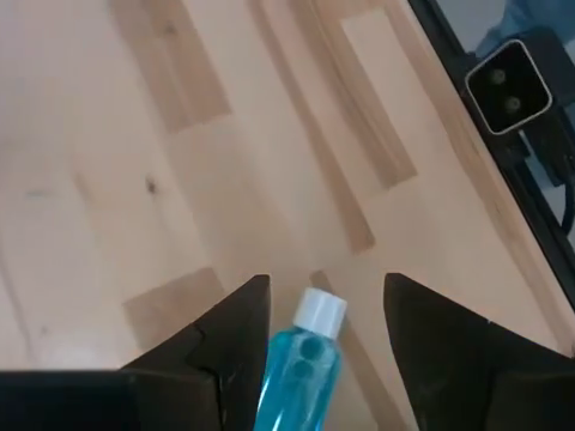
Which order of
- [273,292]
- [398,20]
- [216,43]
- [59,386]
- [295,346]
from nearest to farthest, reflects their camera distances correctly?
[59,386]
[295,346]
[273,292]
[216,43]
[398,20]

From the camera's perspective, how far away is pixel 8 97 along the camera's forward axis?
0.637ft

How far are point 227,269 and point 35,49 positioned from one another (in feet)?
0.494

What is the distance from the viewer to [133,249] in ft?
0.621

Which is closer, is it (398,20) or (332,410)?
(332,410)

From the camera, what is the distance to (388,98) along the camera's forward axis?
23.2 cm

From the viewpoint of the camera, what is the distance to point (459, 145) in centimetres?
23.4

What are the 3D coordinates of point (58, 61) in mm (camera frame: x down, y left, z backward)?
(-80, 118, -202)

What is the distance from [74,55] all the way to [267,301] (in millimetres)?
185

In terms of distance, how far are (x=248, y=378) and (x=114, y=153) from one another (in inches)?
6.21

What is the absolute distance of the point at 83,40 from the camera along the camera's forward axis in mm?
207

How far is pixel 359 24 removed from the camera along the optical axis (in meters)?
0.240

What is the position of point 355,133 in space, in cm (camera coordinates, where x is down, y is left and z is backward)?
(-4.7, -3.9, -22.4)

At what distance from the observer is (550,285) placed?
22.6cm

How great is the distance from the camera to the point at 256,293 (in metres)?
0.090

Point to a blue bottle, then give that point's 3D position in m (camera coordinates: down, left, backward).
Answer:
(303, 366), at (0.068, -0.007, -0.173)

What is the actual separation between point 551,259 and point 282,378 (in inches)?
6.98

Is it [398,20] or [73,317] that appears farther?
[398,20]
